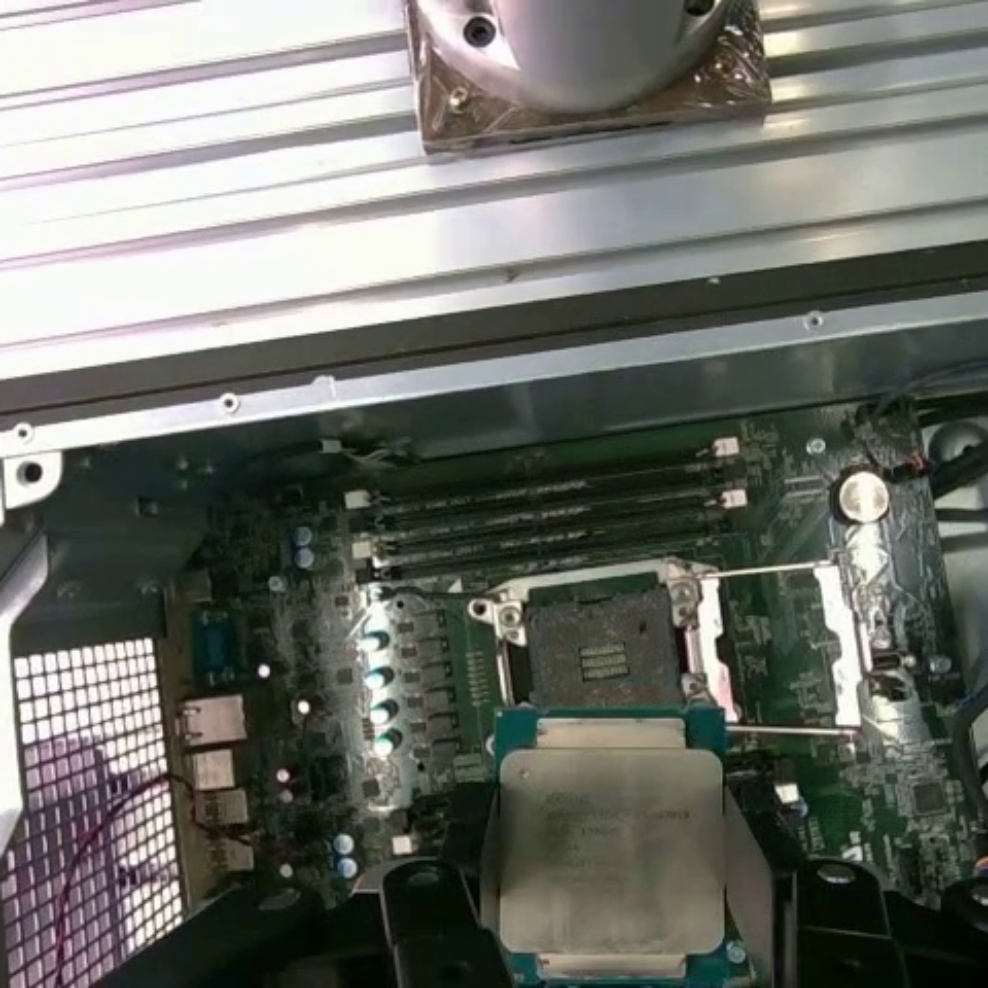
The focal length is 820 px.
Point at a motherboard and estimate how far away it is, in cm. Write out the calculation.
Pixel: (742, 567)
Opposite edges: (184, 723), (954, 646)
Size in pixels = √((954 - 184)² + (723 - 646)²) = 774 px
Actual size ≈ 30.2 cm
Depth = focal length · actual size / size in pixels = 820 · 30.2 / 774 = 32.0 cm
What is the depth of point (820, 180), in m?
0.367
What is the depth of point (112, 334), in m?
0.370
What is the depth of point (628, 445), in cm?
33.6
